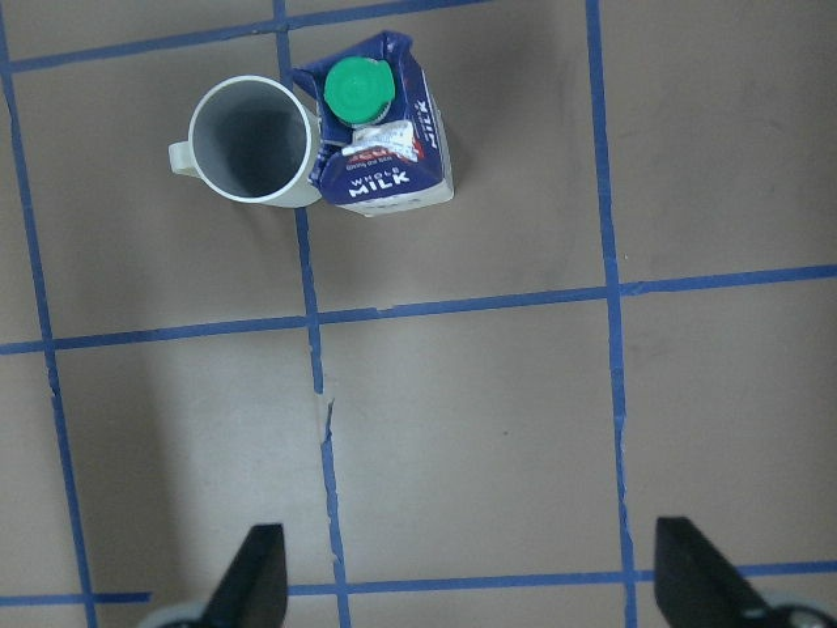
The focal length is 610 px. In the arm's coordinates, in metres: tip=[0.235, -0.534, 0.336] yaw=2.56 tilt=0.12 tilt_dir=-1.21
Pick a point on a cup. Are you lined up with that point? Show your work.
Cup: pixel (251, 147)
Going straight down, the gripper lands at: (478, 366)
Gap right in the image ≈ -0.176 m
Gap up in the image ≈ 0.181 m
Image right, in the arm's axes = (cos(yaw), sin(yaw)) = (cos(2.56), sin(2.56)) = (-0.836, 0.549)
Image up, in the arm's axes = (-sin(yaw), cos(yaw)) = (-0.549, -0.836)
Move = gap right · image right + gap up · image up = -0.176 · (-0.836, 0.549) + 0.181 · (-0.549, -0.836) = (0.048, -0.248) m
New position = tip + move = (0.235, -0.534) + (0.048, -0.248) = (0.283, -0.782) m
Distance to move = √(0.048² + (-0.248)²) = 0.253 m
Lined up (within 0.02 m)? 0.253 ≥ 0.02, so no
